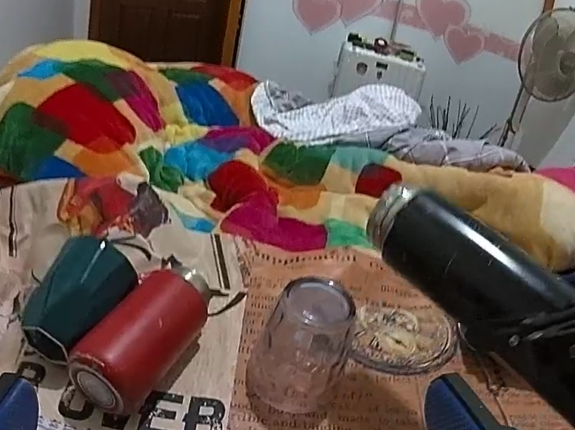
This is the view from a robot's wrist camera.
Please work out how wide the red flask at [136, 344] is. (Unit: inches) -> My estimate is 2.3 in.
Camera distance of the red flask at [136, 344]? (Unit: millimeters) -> 301 mm from the camera.
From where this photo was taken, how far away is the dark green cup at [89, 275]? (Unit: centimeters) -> The dark green cup at [89, 275] sits about 33.3 cm away.
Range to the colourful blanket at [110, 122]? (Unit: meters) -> Depth: 0.746 m.
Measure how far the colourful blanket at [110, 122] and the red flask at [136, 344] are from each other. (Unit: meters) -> Close to 0.541 m.
